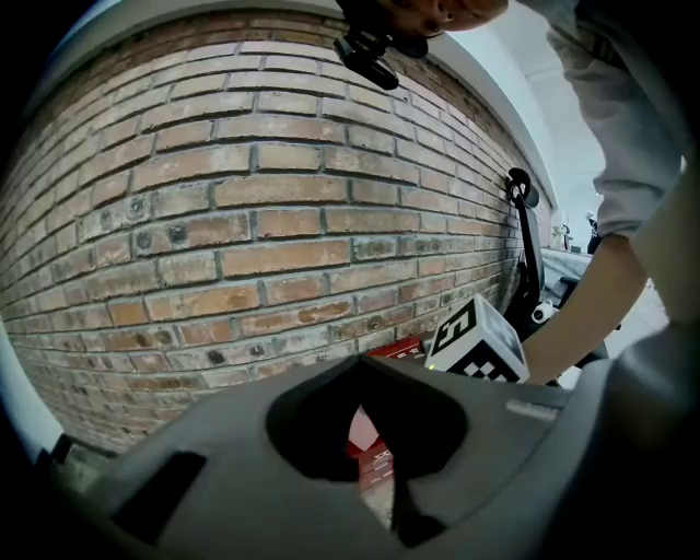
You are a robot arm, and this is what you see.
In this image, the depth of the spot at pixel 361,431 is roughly 25 cm.
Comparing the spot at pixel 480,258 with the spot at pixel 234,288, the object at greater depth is the spot at pixel 480,258.
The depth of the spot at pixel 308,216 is 28 cm.
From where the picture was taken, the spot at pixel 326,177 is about 27 cm away.
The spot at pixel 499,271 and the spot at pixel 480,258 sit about 27 cm from each other.
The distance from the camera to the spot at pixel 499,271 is 68 cm.
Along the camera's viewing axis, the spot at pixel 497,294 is 72 cm out.
